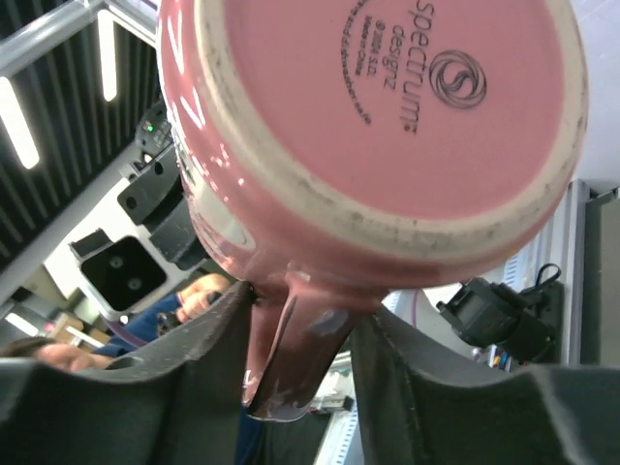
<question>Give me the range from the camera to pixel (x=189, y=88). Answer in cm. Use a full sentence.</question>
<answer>The estimated depth of pixel (x=189, y=88) from the camera is 6 cm.</answer>
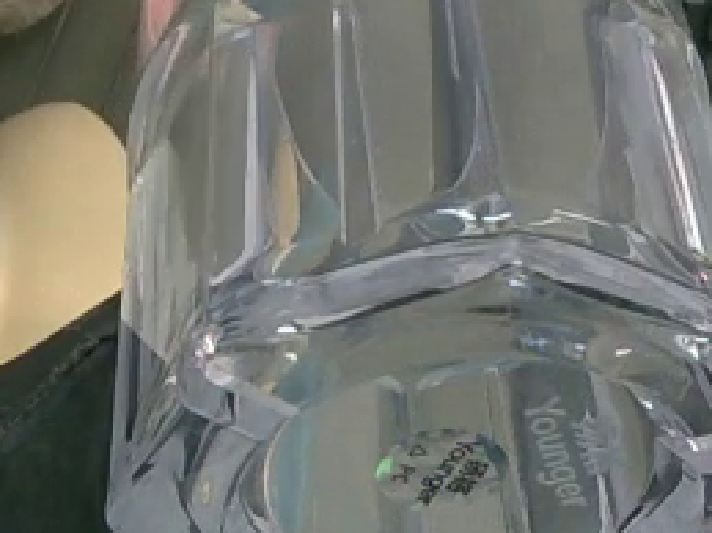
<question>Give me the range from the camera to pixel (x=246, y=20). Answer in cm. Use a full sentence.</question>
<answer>The estimated depth of pixel (x=246, y=20) from the camera is 11 cm.</answer>
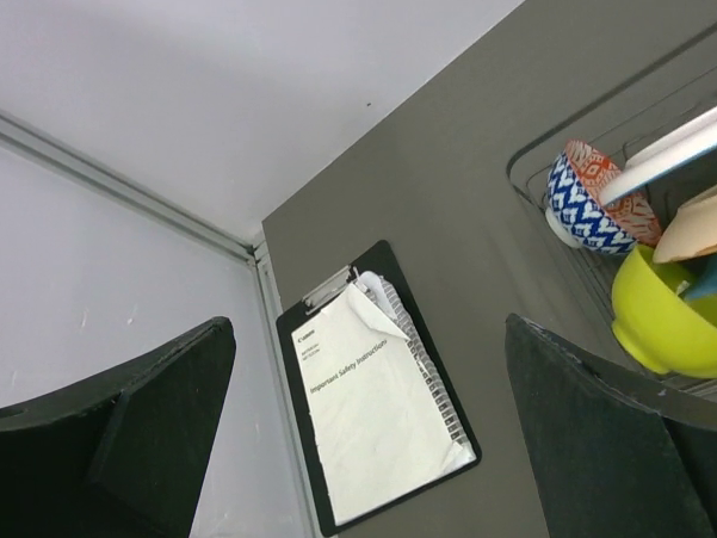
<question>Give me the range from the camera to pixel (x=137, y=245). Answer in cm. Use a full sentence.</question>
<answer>The estimated depth of pixel (x=137, y=245) from the camera is 66 cm.</answer>
